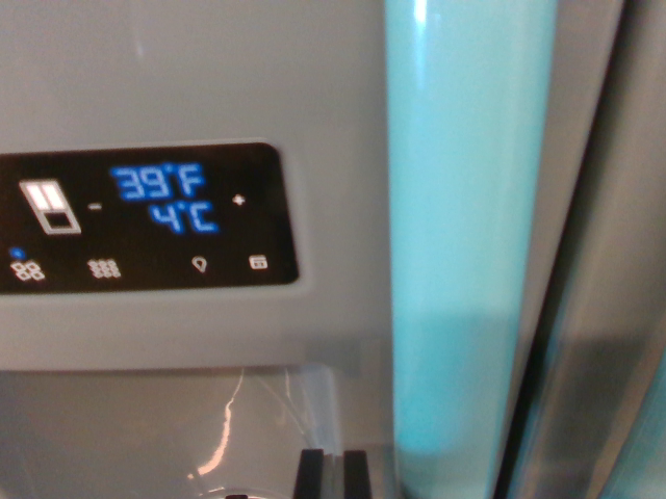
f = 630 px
distance from camera to the spot at pixel (106, 117)? (in mm) about 113 mm
Looking at this photo, what's the depth of the spot at pixel (290, 214)? (in mm) about 122 mm
Looking at this photo, is the spot at pixel (290, 233) or the spot at pixel (78, 339) farther from where the picture was taken? the spot at pixel (78, 339)
Work out how far the spot at pixel (150, 244) is from the camera's viewpoint. (in mm) about 129 mm
Give the 3D distance separating the spot at pixel (2, 296) and the spot at pixel (290, 233). (in mm) about 67 mm
Give an estimate of the distance between the spot at pixel (150, 244) and the spot at pixel (106, 117). (in mm) about 27 mm
